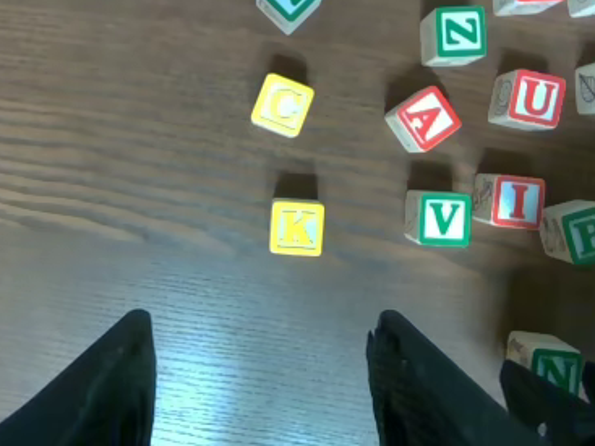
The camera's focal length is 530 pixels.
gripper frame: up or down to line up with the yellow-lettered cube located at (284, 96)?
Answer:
Down.
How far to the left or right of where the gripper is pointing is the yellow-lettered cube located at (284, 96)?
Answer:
1.6 cm right.
